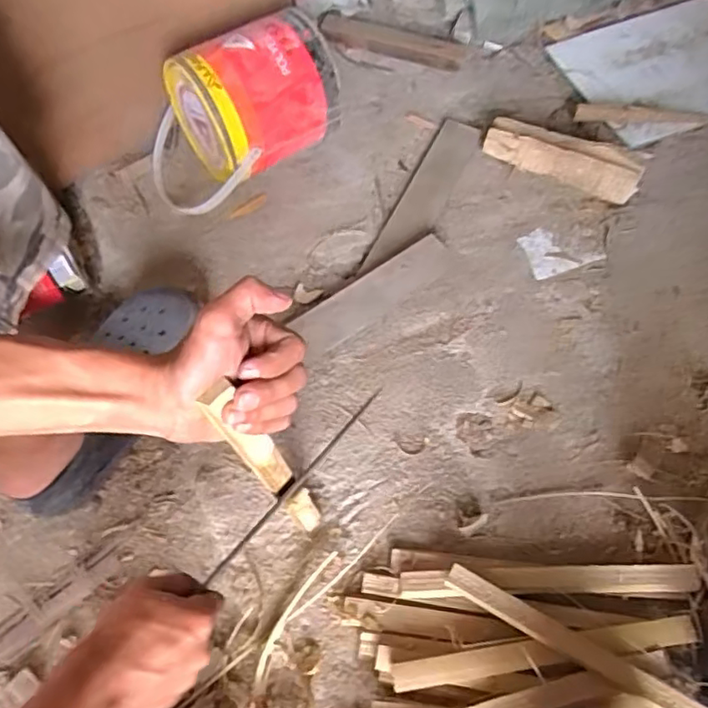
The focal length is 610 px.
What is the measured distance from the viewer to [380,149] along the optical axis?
840mm

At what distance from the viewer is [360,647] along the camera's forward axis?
1.770ft

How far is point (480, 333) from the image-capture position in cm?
71.5

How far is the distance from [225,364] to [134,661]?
21.6 cm

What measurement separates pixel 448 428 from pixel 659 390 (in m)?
0.24

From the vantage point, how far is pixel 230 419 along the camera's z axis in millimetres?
387

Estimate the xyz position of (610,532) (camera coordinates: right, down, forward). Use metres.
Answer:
(0.257, 0.179, 0.607)

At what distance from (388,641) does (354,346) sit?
31.0 centimetres

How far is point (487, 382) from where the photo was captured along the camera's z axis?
0.68 meters

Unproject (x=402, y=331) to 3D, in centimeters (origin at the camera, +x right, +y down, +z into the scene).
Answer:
(5.6, -2.5, 70.9)

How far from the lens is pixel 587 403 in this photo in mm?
676

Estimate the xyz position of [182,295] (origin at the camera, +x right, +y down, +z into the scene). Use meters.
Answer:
(-0.178, -0.060, 0.641)

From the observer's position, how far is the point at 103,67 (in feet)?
2.35

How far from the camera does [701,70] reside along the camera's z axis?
0.95 metres

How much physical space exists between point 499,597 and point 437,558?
2.67 inches

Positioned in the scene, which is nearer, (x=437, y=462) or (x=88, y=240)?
(x=437, y=462)

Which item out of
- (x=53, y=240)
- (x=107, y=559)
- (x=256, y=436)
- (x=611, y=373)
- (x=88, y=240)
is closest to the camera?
(x=256, y=436)

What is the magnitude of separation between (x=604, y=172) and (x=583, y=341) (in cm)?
23.6

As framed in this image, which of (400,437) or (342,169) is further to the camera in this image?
(342,169)

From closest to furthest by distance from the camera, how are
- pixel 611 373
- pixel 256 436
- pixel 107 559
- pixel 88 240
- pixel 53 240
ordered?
pixel 256 436, pixel 53 240, pixel 107 559, pixel 611 373, pixel 88 240

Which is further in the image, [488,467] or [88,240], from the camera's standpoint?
[88,240]

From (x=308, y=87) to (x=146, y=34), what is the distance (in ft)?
0.66

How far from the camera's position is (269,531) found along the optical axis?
600 millimetres
